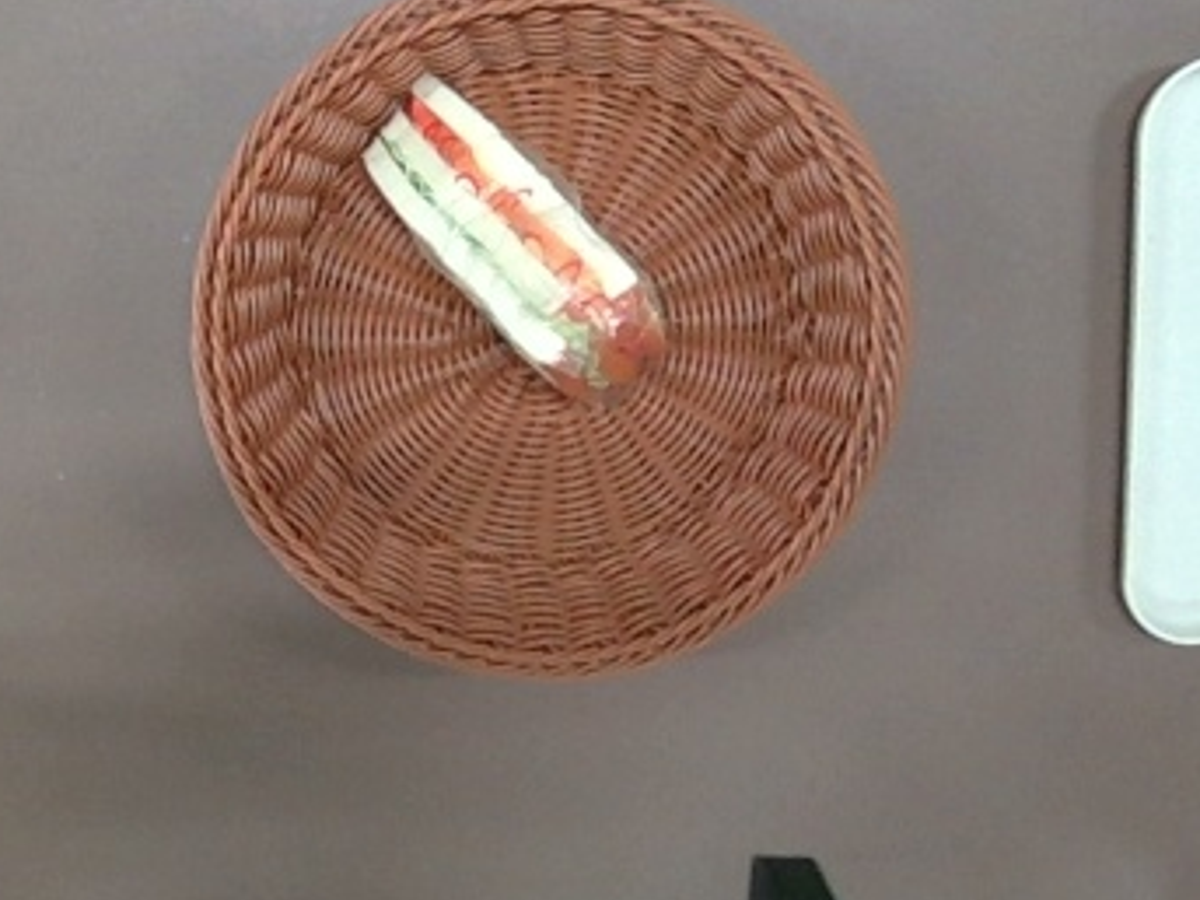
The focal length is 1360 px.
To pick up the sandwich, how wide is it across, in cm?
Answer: 5.1
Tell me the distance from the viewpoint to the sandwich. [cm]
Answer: 49.7
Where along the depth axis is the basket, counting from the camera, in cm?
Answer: 61.3
